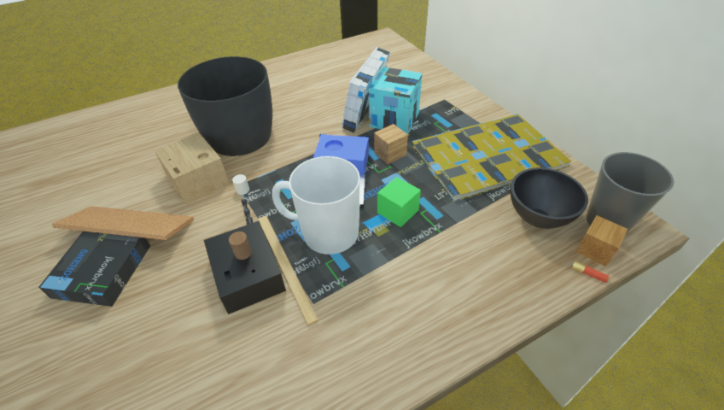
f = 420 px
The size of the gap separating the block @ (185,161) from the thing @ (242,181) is 19 mm.
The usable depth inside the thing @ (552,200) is 53 mm.
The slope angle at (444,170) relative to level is 0 degrees.
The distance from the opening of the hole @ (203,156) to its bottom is 6 mm.
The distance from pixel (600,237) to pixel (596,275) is 49 mm.
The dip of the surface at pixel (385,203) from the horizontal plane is 89 degrees.
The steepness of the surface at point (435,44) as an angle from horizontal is 90 degrees.
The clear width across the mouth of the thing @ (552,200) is 95 mm.
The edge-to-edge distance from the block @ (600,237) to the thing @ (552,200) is 17 mm.
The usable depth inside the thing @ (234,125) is 114 mm.
